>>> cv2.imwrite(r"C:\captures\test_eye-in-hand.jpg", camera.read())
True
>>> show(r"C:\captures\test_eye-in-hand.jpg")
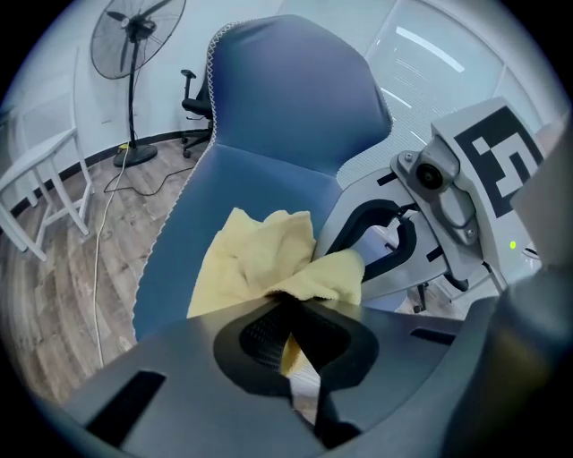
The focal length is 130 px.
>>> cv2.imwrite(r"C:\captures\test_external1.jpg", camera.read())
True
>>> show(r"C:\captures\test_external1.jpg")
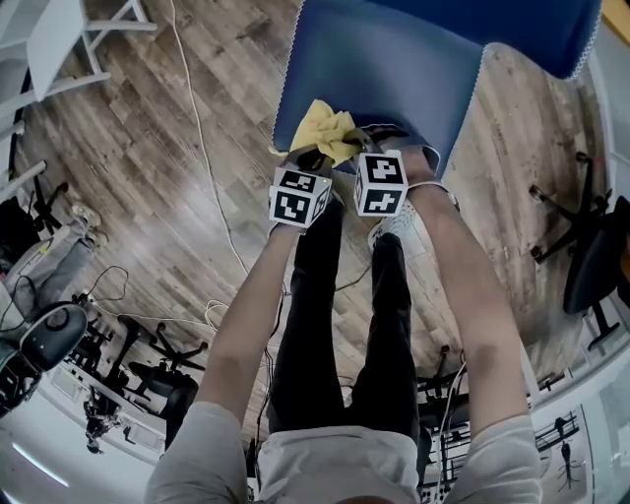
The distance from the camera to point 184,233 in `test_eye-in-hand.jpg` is 4.6 in.
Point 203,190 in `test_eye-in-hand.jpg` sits 6.5 in from the camera.
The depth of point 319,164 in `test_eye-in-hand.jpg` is 13.9 in.
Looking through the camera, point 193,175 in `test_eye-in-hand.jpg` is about 6.9 in away.
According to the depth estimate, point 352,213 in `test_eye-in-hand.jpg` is 4.0 in from the camera.
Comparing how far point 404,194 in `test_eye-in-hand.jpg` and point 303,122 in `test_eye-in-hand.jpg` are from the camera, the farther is point 303,122 in `test_eye-in-hand.jpg`.
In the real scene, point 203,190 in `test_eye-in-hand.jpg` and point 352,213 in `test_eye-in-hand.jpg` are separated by 7.2 in, point to point.
